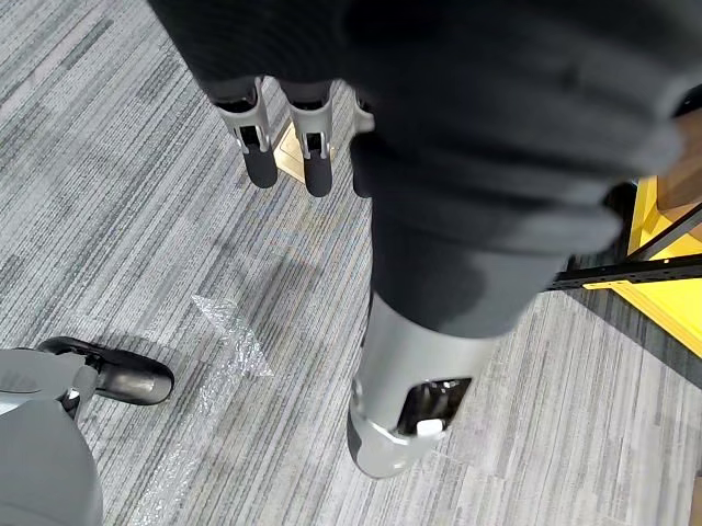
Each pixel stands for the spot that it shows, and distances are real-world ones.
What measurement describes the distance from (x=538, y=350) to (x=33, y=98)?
117.5 centimetres

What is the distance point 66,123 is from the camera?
598 mm

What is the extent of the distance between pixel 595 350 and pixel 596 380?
3.05 inches

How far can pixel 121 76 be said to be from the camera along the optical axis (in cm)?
64.2

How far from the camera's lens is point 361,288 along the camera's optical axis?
70.4 cm

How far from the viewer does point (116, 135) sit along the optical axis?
62.5cm

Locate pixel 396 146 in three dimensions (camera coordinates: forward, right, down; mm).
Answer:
(61, 7, -23)

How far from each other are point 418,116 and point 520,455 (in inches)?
36.17

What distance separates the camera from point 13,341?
1.716ft

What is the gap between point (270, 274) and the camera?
66.1 centimetres

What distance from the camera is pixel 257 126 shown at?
0.144 meters

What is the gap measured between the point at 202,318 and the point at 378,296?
61.3 cm

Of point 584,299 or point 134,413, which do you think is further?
point 584,299

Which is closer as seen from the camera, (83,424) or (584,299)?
(83,424)

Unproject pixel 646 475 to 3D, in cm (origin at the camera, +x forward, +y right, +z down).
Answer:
(86.2, 75.2, 53.3)

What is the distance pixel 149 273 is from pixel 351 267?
37.8 cm

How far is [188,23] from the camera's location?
0.233ft

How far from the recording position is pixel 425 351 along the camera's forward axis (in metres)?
0.086

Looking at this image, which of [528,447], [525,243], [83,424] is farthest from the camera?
[528,447]

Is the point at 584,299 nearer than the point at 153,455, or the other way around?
the point at 153,455

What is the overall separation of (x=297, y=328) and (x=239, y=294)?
130 millimetres

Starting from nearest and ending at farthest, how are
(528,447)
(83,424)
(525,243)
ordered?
(525,243), (83,424), (528,447)

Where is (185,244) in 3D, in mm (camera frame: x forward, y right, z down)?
(628, -330, -52)
